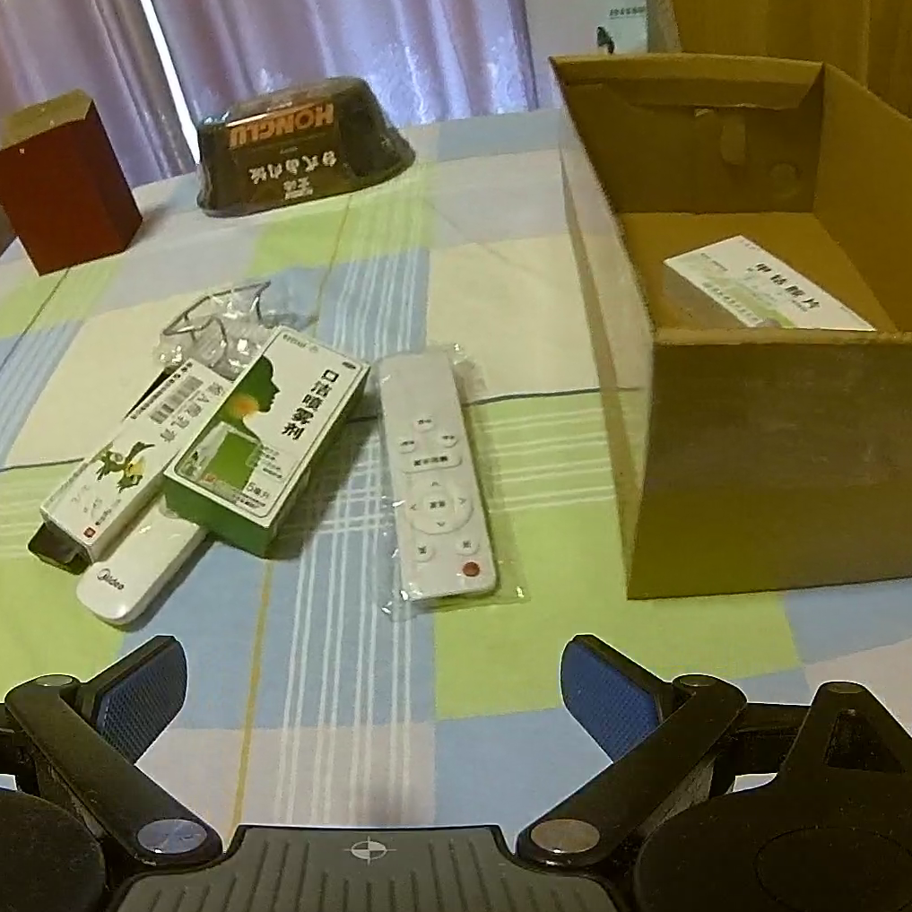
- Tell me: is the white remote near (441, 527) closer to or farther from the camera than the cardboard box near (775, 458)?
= farther
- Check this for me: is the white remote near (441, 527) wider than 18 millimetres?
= Yes
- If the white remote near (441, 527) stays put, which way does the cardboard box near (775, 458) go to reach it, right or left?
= left
